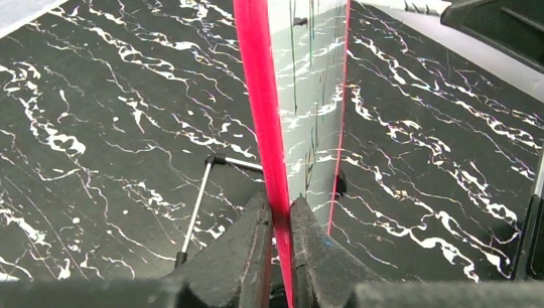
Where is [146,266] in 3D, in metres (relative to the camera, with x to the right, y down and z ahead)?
(-0.126, 0.113, 0.443)

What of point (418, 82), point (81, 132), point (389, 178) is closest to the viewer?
point (81, 132)

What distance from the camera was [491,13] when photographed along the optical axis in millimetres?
278

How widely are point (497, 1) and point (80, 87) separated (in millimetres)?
472

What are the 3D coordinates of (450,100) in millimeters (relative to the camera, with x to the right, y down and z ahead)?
(283, -85, 676)

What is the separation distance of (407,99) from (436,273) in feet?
0.891

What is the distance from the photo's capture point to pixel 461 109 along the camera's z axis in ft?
2.197

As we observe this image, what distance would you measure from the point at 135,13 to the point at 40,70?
16.2 cm

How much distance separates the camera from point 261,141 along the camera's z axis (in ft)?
0.351

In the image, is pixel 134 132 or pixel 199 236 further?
pixel 134 132

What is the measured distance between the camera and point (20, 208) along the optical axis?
449 mm

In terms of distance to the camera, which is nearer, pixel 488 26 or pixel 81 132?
pixel 488 26

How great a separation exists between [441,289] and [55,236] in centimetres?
47.4

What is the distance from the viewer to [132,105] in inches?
21.59

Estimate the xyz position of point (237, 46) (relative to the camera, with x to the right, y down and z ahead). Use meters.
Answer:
(-0.050, -0.158, 0.644)

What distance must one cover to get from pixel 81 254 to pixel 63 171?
0.099 m

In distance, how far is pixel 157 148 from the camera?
521 millimetres

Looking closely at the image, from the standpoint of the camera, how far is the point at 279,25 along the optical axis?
0.328 feet

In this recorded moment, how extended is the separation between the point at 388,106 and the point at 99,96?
39.8cm

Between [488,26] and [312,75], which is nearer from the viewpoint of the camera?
[312,75]

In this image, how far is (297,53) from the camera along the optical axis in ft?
0.411

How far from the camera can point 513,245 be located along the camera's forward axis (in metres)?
0.549

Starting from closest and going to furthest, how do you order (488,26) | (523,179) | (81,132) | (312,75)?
(312,75) → (488,26) → (81,132) → (523,179)
